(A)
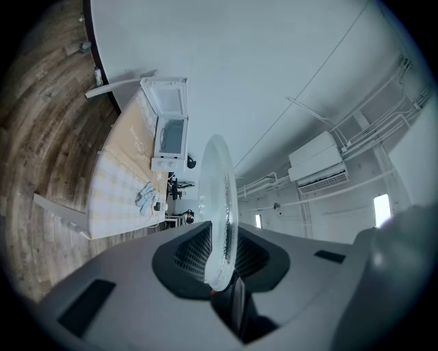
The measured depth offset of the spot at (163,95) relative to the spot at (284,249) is 40.6 cm.
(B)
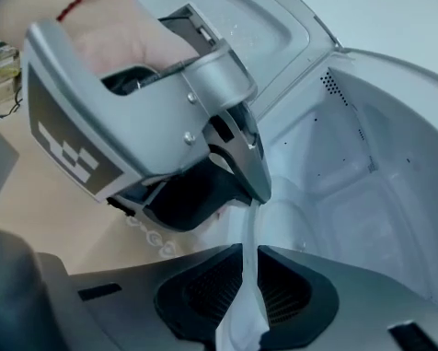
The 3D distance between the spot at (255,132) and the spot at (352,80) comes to 11.0 cm.
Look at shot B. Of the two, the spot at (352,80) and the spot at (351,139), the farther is the spot at (351,139).
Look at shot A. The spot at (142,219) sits 54.3 cm from the camera.
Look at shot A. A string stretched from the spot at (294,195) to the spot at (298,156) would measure 127.0 cm.
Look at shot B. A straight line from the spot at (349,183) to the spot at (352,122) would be 17.0 cm long.
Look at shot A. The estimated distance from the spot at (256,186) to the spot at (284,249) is 294.9 cm.
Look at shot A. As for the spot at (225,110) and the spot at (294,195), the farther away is the spot at (294,195).
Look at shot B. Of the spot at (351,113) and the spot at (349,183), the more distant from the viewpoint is the spot at (349,183).
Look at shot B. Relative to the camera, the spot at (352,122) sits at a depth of 14.1 cm.
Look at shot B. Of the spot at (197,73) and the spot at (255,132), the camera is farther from the spot at (255,132).
